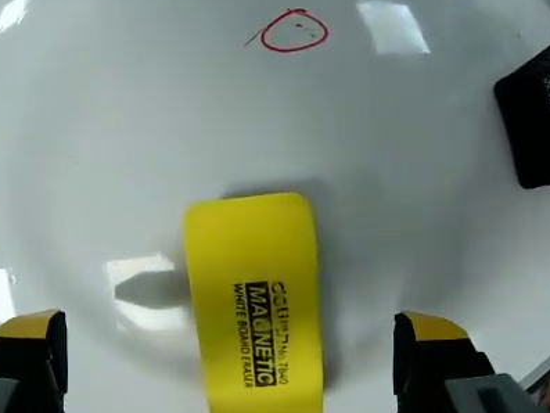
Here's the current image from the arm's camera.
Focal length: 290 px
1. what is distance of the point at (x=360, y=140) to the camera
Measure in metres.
0.136 metres.
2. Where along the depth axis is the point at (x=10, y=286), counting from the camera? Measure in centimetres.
12.3 centimetres.
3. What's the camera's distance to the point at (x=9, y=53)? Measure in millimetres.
132 millimetres.
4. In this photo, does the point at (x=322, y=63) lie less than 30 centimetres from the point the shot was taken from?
Yes.
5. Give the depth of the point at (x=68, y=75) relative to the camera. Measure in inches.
5.2 inches.
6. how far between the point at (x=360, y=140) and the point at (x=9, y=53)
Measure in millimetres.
262 millimetres.
